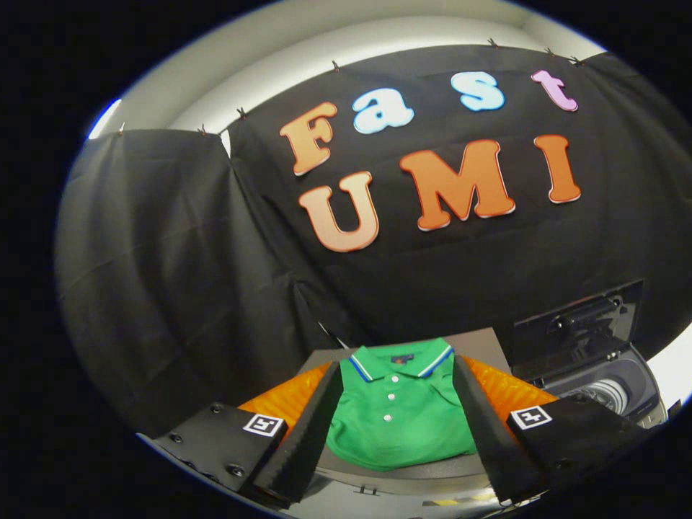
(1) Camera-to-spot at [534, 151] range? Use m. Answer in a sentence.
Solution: I'd say 0.584 m.
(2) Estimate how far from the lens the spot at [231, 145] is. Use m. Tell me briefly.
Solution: Maybe 0.993 m.
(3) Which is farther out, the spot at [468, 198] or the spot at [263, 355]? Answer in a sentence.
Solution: The spot at [263, 355] is deeper.
